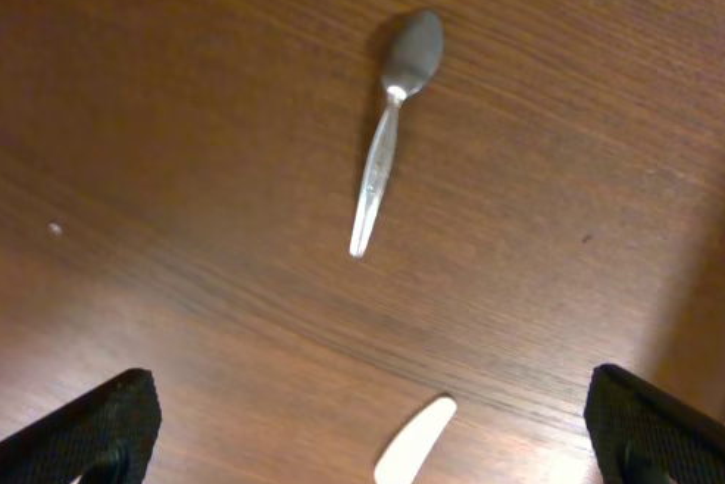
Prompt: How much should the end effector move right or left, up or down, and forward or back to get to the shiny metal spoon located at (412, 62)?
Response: Right: 1.8 cm, up: 4.0 cm, forward: 17.5 cm.

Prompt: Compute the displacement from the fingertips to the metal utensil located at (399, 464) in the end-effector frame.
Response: Right: 1.5 cm, down: 20.0 cm, forward: 13.4 cm.

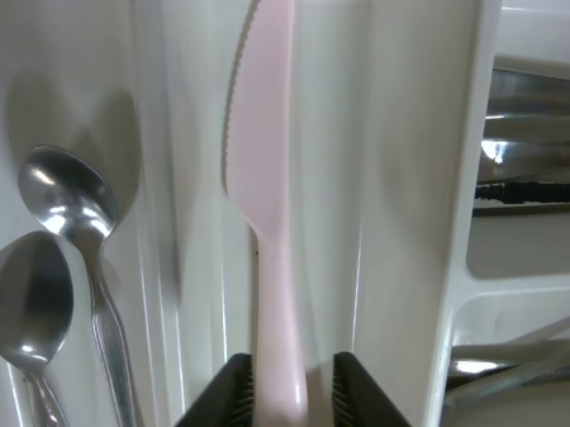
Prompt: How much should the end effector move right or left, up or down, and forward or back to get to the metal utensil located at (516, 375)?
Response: Right: 10.3 cm, down: 7.4 cm, forward: 7.1 cm.

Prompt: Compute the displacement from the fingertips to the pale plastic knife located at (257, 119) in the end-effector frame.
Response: Left: 1.3 cm, up: 4.3 cm, forward: 7.6 cm.

